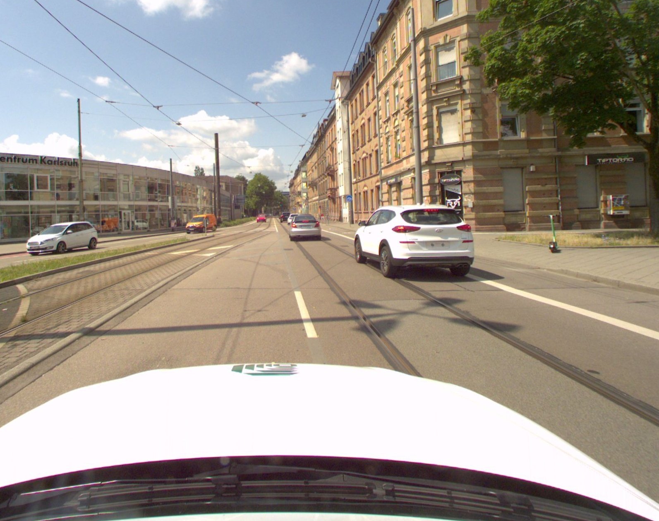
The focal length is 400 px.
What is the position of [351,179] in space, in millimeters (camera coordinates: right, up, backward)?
(2158, 8731, -44083)

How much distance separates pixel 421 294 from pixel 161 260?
9.24 metres

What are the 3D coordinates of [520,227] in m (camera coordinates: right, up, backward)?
(10.02, 1.91, -23.79)

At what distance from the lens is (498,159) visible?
23.1 metres

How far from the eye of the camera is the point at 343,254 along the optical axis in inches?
571

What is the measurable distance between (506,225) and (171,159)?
32.3 metres

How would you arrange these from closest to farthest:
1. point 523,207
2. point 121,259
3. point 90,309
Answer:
1. point 90,309
2. point 121,259
3. point 523,207

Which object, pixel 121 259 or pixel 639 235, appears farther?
pixel 639 235

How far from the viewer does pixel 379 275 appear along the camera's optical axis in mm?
9682

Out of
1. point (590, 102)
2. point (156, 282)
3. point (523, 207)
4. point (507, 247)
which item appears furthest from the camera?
point (523, 207)

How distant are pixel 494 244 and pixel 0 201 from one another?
113 ft

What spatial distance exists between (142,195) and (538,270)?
131ft

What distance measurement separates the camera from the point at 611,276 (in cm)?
894

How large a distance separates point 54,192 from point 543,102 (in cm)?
3521

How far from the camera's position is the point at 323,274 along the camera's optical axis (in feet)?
33.1

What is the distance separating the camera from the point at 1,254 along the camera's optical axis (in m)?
19.9

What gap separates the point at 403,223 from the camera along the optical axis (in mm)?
8837

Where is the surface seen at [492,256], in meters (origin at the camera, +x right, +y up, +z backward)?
(4.67, 0.18, -12.98)

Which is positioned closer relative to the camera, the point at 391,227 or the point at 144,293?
the point at 144,293

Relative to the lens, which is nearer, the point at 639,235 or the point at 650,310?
the point at 650,310

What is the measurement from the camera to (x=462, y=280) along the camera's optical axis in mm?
9160

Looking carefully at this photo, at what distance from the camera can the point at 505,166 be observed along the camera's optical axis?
76.7 ft

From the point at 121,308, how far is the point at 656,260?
39.6 ft
